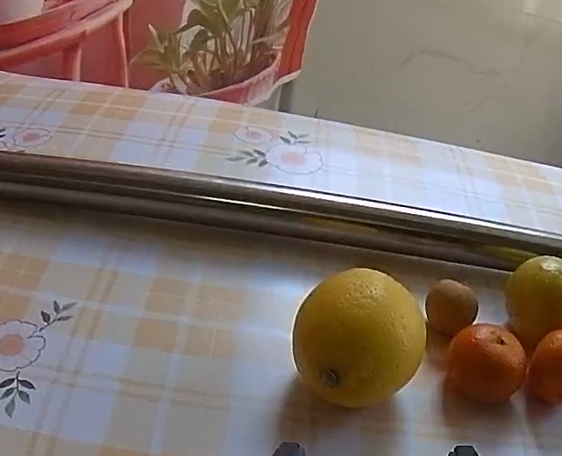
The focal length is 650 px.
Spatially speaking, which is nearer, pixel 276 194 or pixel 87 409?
pixel 87 409

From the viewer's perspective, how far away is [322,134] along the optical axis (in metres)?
0.483

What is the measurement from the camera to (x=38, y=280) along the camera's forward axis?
1.037 feet

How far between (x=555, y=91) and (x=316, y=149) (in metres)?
1.185

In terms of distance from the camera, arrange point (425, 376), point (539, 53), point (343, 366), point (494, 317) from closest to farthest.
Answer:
point (343, 366)
point (425, 376)
point (494, 317)
point (539, 53)

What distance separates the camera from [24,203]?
36.2cm

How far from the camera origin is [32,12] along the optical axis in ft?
2.221

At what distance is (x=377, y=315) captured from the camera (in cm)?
25.4

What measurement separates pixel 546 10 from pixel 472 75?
233mm

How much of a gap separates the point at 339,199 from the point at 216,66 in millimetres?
746

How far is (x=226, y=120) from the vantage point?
0.478 meters

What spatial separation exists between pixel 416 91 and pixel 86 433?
4.348 ft

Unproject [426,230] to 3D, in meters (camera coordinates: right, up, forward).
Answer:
(0.080, -0.001, 0.358)

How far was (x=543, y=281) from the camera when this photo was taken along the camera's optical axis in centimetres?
30.8

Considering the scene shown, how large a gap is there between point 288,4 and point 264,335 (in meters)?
0.937

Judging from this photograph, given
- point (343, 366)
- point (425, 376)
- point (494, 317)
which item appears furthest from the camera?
point (494, 317)

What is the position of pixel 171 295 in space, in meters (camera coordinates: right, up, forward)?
(-0.054, -0.032, 0.321)

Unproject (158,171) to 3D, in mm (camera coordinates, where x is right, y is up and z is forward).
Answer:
(-68, 32, 359)

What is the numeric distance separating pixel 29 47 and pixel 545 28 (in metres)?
1.121

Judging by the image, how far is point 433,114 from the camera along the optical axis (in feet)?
4.874

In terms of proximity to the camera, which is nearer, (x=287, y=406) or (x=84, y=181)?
(x=287, y=406)

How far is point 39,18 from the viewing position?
2.271ft

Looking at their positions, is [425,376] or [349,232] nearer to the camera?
[425,376]
